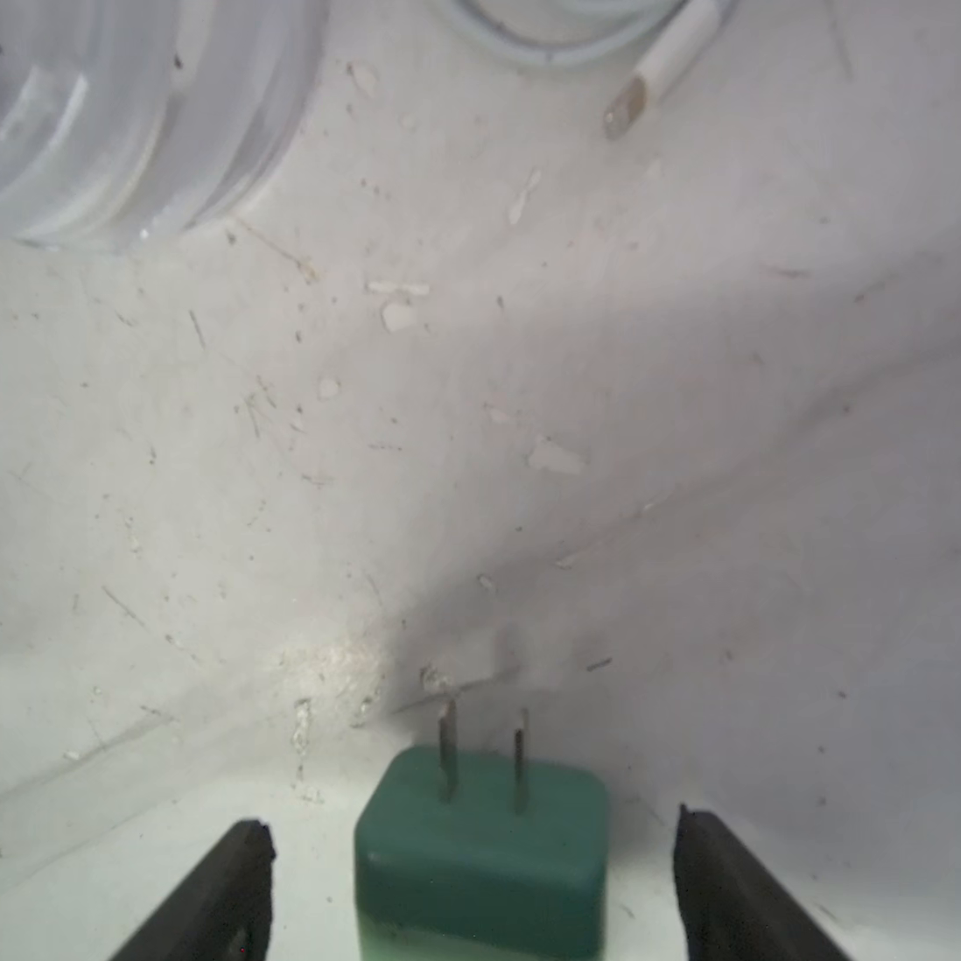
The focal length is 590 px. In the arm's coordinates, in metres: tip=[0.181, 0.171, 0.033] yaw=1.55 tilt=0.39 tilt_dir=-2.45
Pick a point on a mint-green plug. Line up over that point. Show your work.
Mint-green plug: pixel (480, 909)
Spot straight below the gripper: (471, 849)
Gap right in the picture ≈ 0.002 m
Gap up in the picture ≈ -0.008 m
Picture right, in the arm's axes = (cos(yaw), sin(yaw)) = (cos(1.55), sin(1.55)) = (0.021, 1.000)
Picture up, in the arm's axes = (-sin(yaw), cos(yaw)) = (-1.000, 0.021)
Move = gap right × picture right + gap up × picture up = 0.002 × (0.021, 1.000) + (-0.008) × (-1.000, 0.021) = (0.008, 0.002) m
Target = tip + move = (0.181, 0.171) + (0.008, 0.002) = (0.189, 0.173) m
Distance to move = √(0.008² + 0.002²) = 0.008 m
Already lined up (within 0.02 m)? 0.008 < 0.02, so yes
